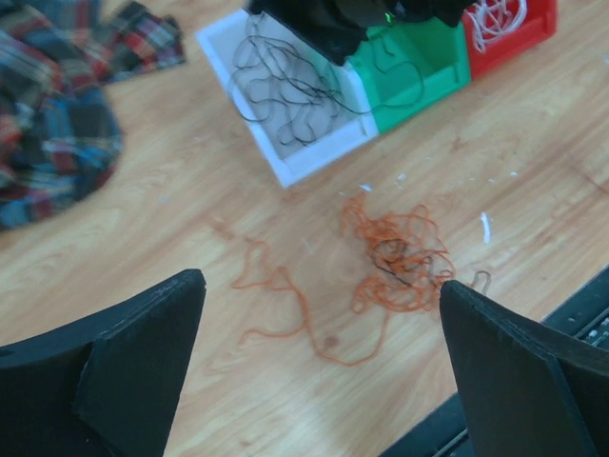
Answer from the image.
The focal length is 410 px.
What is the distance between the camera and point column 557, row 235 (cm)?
43.2 cm
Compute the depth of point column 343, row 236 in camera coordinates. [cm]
45.1 cm
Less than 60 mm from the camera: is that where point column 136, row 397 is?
no
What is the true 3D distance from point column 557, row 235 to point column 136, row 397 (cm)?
45.9 cm
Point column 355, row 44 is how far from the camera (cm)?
32.5 cm
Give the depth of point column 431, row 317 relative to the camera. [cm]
42.3 cm
